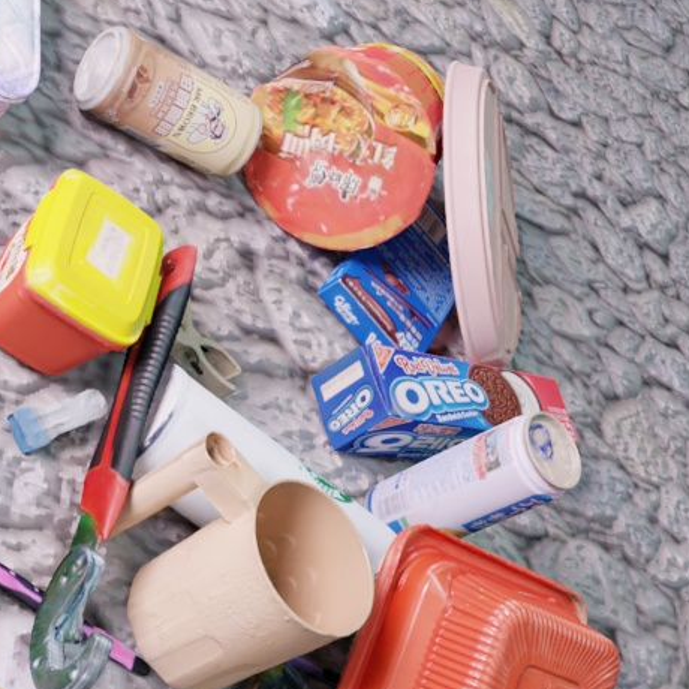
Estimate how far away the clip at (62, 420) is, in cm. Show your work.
Edge pixels: (12, 436), (102, 394)
True span ≈ 5.4 cm
Span in pixels = √((102 - 12)² + (436 - 394)²) = 99 px
Focal length ≈ 1370 px
Distance = focal length × true span / span in pixels = 1370 × 5.4 / 99 = 74.7 cm
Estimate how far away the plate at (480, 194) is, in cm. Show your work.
Edge pixels: (465, 63), (494, 364)
True span ≈ 21.9 cm
Span in pixels = √((494 - 465)² + (364 - 63)²) = 302 px
Distance = focal length × true span / span in pixels = 1370 × 21.9 / 302 = 99.3 cm
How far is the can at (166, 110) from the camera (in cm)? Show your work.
Edge pixels: (82, 56), (252, 153)
True span ≈ 12.7 cm
Span in pixels = √((252 - 82)² + (153 - 56)²) = 196 px
Distance = focal length × true span / span in pixels = 1370 × 12.7 / 196 = 88.8 cm
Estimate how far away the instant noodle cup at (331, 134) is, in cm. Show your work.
Edge pixels: (340, 46), (340, 252)
True span ≈ 14.3 cm
Span in pixels = 252 - 46 = 206 px
Distance = focal length × true span / span in pixels = 1370 × 14.3 / 206 = 95.1 cm
